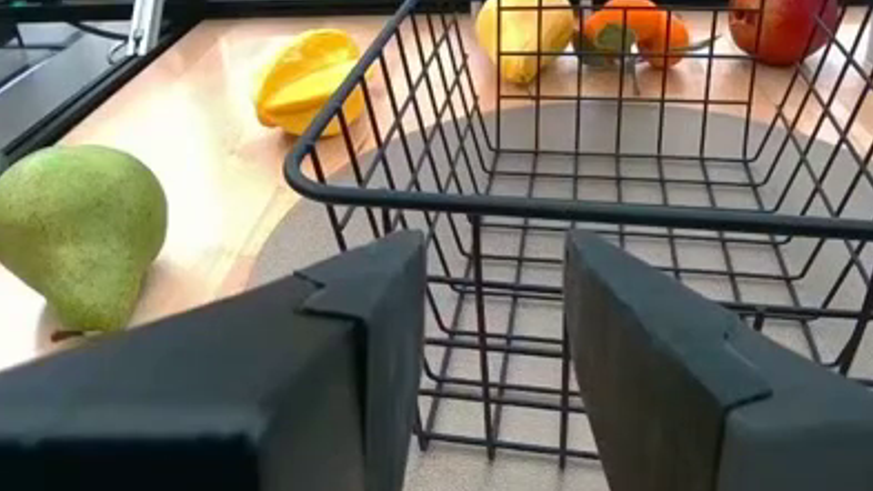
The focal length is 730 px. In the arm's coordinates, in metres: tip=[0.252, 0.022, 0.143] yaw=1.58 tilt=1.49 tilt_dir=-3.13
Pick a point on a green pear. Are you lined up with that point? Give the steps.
Green pear: at (76, 209)
Going straight down, the gripper lands: below the picture
Offset right in the picture ≈ -0.182 m
Offset up in the picture ≈ 0.200 m
Picture right, in the arm's axes = (cos(yaw), sin(yaw)) = (cos(1.58), sin(1.58)) = (-0.009, 1.000)
Picture up, in the arm's axes = (-sin(yaw), cos(yaw)) = (-1.000, -0.009)
Move = offset right * picture right + offset up * picture up = -0.182 * (-0.009, 1.000) + 0.200 * (-1.000, -0.009) = (-0.198, -0.184) m
Goal = tip + move = (0.252, 0.022) + (-0.198, -0.184) = (0.054, -0.162) m
Length of the move = sqrt((-0.198)^2 + (-0.184)^2) = 0.270 m
Lined up (within 0.02 m)? 0.270 >= 0.02, so no
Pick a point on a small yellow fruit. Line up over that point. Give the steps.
Small yellow fruit: at (527, 21)
Going straight down, the gripper lands: below the picture
Offset right in the picture ≈ 0.053 m
Offset up in the picture ≈ 0.420 m
Picture right, in the arm's axes = (cos(yaw), sin(yaw)) = (cos(1.58), sin(1.58)) = (-0.009, 1.000)
Picture up, in the arm's axes = (-sin(yaw), cos(yaw)) = (-1.000, -0.009)
Move = offset right * picture right + offset up * picture up = 0.053 * (-0.009, 1.000) + 0.420 * (-1.000, -0.009) = (-0.420, 0.049) m
Goal = tip + move = (0.252, 0.022) + (-0.420, 0.049) = (-0.168, 0.071) m
Length of the move = sqrt((-0.420)^2 + 0.049^2) = 0.423 m
Lined up before moving (within 0.02 m)? 0.423 >= 0.02, so no
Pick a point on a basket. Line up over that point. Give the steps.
Basket: at (823, 181)
Going straight down, the gripper lands: below the picture
Offset right in the picture ≈ 0.214 m
Offset up in the picture ≈ 0.290 m
Picture right, in the arm's axes = (cos(yaw), sin(yaw)) = (cos(1.58), sin(1.58)) = (-0.009, 1.000)
Picture up, in the arm's axes = (-sin(yaw), cos(yaw)) = (-1.000, -0.009)
Move = offset right * picture right + offset up * picture up = 0.214 * (-0.009, 1.000) + 0.290 * (-1.000, -0.009) = (-0.292, 0.211) m
Goal = tip + move = (0.252, 0.022) + (-0.292, 0.211) = (-0.040, 0.233) m
Length of the move = sqrt((-0.292)^2 + 0.211^2) = 0.360 m
Lined up before moving (within 0.02 m)? 0.360 >= 0.02, so no
